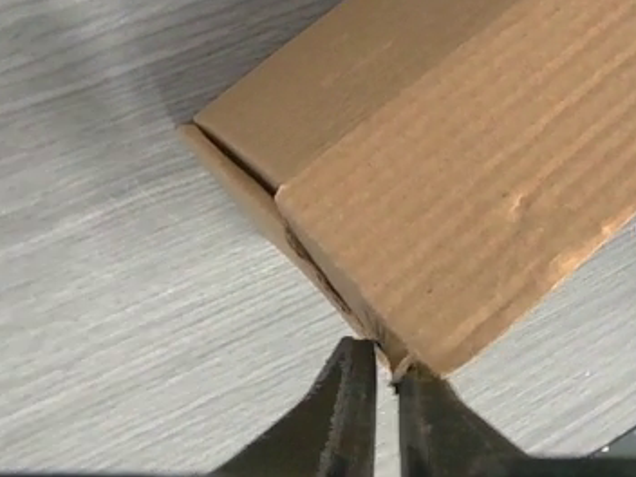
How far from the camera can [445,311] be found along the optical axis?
4.73 inches

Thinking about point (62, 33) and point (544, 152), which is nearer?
point (544, 152)

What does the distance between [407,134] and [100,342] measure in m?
0.136

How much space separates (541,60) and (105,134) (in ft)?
0.414

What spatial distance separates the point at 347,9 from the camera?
0.213 metres

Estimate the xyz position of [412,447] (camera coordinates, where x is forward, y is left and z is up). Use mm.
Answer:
(88, -12, -27)

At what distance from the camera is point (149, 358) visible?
0.240 m

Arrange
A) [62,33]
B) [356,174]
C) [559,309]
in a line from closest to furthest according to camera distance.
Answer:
[356,174]
[62,33]
[559,309]

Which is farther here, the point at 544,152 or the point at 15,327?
the point at 15,327

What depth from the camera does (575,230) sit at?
11.9 cm

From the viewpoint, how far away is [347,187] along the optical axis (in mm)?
137

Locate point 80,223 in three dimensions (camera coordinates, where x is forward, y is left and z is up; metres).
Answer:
(0.215, 0.068, 0.004)

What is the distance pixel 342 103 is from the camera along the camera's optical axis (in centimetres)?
15.7

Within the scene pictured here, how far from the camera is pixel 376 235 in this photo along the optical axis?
0.428ft

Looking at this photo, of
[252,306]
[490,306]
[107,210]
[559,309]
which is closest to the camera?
[490,306]

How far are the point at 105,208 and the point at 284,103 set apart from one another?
0.071m

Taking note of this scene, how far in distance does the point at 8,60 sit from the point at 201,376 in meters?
0.116

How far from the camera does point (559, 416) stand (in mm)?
345

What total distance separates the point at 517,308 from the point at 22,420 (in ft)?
0.571

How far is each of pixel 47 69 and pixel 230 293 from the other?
8.9cm

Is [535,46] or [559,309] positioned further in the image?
[559,309]

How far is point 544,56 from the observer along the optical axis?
0.451ft

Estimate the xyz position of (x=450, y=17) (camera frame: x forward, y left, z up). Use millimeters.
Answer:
(161, -30, 50)
